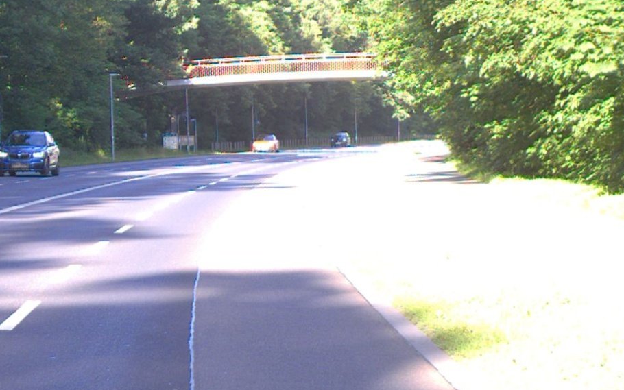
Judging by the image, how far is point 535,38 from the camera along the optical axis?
175ft

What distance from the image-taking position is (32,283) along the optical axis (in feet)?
78.6

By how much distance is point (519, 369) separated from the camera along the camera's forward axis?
1558cm

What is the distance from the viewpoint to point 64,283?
24074mm

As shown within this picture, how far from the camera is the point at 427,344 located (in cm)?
1781

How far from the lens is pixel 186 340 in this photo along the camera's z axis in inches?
692

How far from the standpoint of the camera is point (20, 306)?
2074 centimetres

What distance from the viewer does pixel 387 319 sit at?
65.9ft

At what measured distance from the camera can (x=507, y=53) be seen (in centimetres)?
5423
